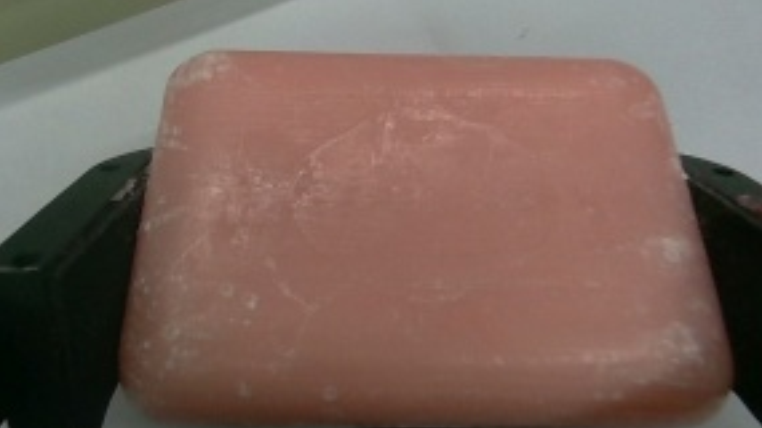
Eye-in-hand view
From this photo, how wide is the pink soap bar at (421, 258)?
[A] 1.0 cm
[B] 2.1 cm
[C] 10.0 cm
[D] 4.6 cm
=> [D] 4.6 cm
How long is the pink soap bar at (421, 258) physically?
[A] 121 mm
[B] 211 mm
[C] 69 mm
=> [C] 69 mm
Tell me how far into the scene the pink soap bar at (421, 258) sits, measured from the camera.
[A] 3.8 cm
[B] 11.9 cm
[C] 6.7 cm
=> [C] 6.7 cm
